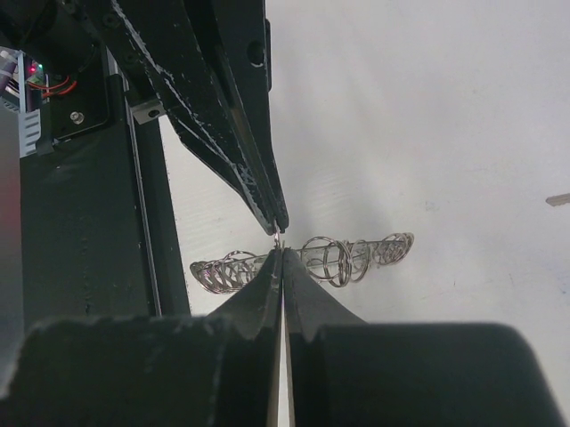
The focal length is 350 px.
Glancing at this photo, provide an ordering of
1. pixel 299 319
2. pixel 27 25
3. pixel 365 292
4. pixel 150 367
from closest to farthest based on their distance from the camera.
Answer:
pixel 150 367 < pixel 299 319 < pixel 365 292 < pixel 27 25

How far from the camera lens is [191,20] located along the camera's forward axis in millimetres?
123

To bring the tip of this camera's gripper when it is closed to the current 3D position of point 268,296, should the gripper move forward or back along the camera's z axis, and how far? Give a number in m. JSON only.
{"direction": "back", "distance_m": 0.056}

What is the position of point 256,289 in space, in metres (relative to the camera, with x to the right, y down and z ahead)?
(-0.008, 0.020, 0.099)

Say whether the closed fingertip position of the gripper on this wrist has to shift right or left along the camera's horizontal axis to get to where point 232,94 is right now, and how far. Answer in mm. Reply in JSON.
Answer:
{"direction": "left", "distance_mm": 20}

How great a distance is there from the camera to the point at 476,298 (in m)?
0.275

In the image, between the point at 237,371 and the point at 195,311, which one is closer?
the point at 237,371

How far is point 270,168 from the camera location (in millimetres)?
156

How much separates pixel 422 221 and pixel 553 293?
110 millimetres

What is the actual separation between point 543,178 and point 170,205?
1.099 feet

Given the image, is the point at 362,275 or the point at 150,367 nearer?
the point at 150,367

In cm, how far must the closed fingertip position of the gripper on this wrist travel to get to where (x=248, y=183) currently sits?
3.7

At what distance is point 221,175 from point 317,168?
0.155 meters

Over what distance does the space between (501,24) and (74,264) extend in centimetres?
47.4

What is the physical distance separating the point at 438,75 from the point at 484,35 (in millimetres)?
60

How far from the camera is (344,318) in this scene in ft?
0.258

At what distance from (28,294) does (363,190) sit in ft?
1.116

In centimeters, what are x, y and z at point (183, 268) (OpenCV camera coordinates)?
(-9.5, 4.7, 32.5)

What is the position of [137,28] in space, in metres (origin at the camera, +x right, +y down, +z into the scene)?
(-0.050, -0.064, 0.116)

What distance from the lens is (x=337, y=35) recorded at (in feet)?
1.167

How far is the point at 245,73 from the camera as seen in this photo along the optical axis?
13.7 centimetres

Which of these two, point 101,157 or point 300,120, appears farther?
point 101,157

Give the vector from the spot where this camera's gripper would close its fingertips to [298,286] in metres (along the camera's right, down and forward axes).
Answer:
(0.005, 0.002, -0.047)

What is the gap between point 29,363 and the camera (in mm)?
31

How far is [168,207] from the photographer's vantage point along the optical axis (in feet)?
1.127

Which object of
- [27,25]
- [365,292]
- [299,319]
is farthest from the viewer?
[27,25]

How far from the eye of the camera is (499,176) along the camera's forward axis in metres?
0.294
